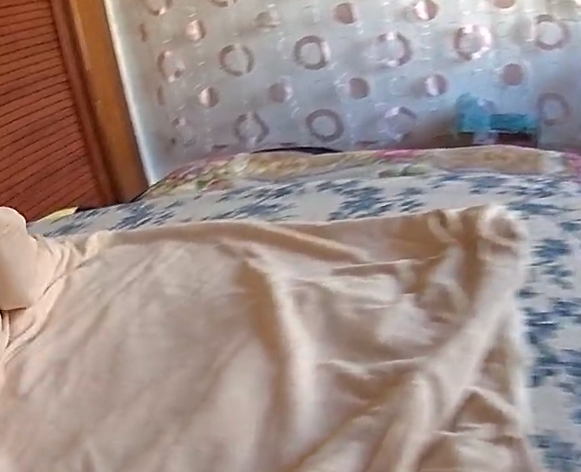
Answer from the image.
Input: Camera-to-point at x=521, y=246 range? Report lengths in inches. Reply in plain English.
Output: The depth is 12.8 inches.
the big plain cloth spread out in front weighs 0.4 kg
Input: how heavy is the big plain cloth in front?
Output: 0.4 kg
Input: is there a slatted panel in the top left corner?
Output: yes, there is
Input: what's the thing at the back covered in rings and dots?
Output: looks like a patterned curtain
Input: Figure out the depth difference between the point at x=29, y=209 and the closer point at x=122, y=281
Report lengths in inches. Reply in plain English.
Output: It's 32.1 inches deeper.
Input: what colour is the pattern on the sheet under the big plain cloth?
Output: blue
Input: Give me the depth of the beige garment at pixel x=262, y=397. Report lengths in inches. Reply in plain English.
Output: 10.0 inches from the camera.
